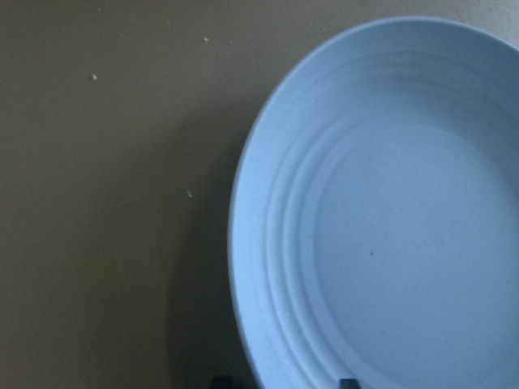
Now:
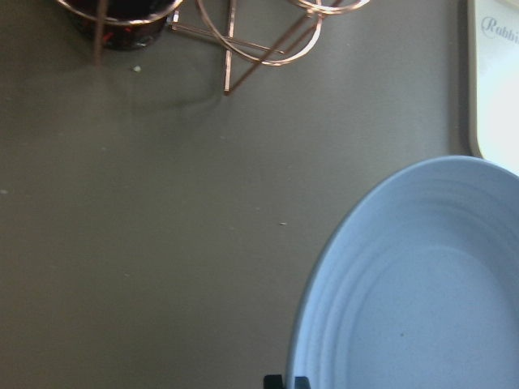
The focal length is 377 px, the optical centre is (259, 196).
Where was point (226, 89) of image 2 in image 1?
out of view
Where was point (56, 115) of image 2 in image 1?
out of view
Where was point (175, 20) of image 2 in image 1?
out of view
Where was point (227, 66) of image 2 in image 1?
out of view
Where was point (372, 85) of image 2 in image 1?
out of view
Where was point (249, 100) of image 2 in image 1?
out of view
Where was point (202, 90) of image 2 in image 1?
out of view
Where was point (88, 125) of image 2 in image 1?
out of view
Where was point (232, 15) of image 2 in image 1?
out of view
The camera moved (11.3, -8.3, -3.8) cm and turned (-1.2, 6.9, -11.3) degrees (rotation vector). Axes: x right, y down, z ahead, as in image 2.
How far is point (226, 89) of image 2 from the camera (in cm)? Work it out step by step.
Match in image 1: out of view, so can't triangulate
Depth by eye ≈ 28.0 cm
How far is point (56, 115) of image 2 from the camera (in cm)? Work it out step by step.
Match in image 1: out of view, so can't triangulate
Depth by eye ≈ 23.1 cm
